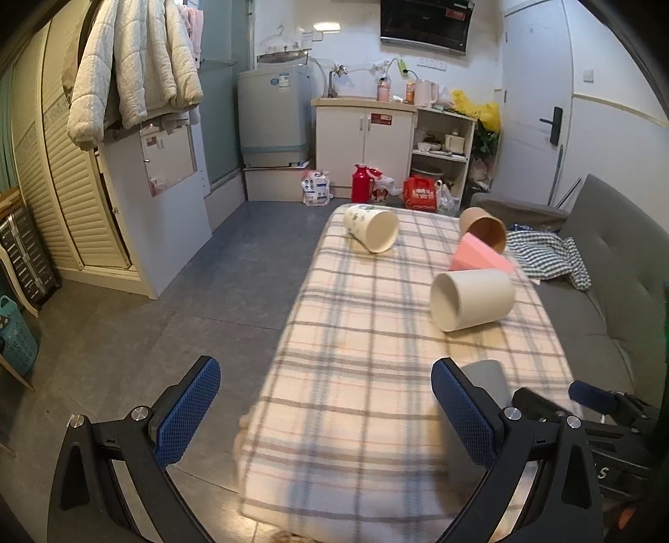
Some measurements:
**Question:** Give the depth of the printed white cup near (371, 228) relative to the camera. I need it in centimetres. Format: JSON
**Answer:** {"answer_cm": 39}

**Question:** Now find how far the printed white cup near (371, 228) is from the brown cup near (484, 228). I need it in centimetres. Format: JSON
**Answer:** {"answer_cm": 24}

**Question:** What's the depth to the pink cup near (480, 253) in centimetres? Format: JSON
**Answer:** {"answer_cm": 33}

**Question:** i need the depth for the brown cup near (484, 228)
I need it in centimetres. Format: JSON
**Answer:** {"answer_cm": 42}

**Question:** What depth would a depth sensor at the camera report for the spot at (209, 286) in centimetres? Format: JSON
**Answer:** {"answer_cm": 114}

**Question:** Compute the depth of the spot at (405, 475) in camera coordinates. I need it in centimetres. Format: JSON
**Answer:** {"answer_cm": 17}

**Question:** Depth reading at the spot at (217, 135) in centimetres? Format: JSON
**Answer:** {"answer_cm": 140}

